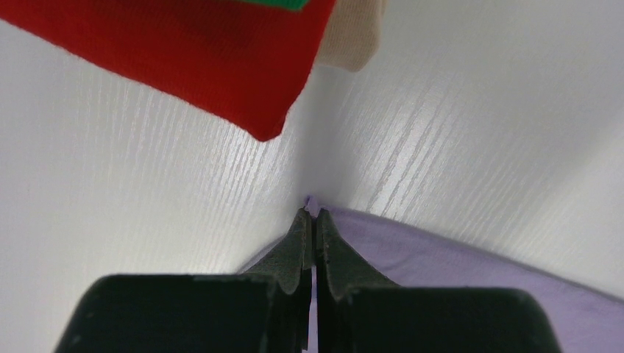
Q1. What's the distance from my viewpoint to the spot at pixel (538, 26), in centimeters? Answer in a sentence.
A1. In camera coordinates, the spot at pixel (538, 26) has a depth of 11.7 cm.

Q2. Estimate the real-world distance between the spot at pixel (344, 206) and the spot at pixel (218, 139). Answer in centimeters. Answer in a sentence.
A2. The distance separating the spot at pixel (344, 206) and the spot at pixel (218, 139) is roughly 6.5 cm.

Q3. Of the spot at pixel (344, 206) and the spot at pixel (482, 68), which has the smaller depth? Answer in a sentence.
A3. Looking at the spot at pixel (344, 206) and the spot at pixel (482, 68), the camera sits closer to the spot at pixel (482, 68).

